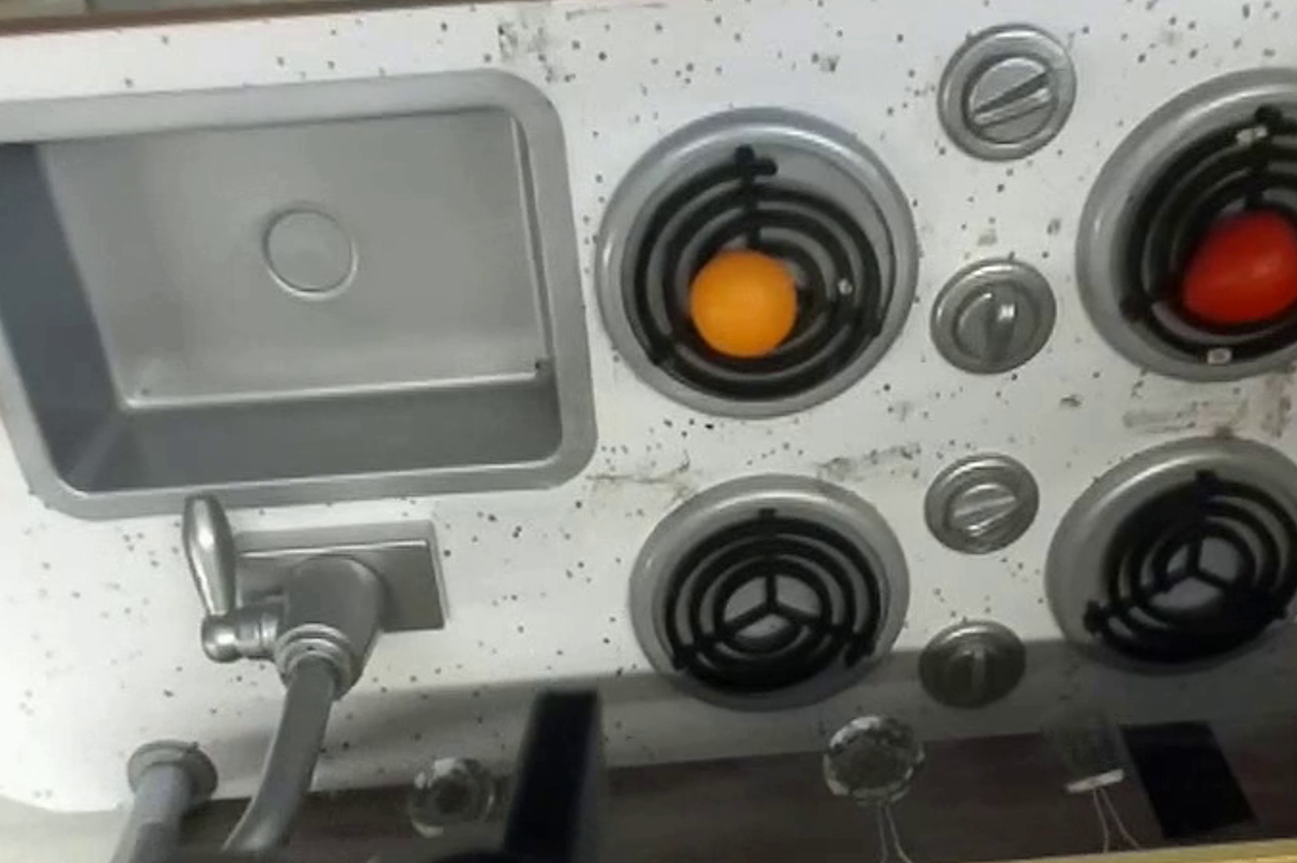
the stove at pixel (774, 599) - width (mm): 131
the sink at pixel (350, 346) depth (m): 0.673
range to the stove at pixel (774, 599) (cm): 66.3
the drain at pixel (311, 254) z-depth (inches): 25.5
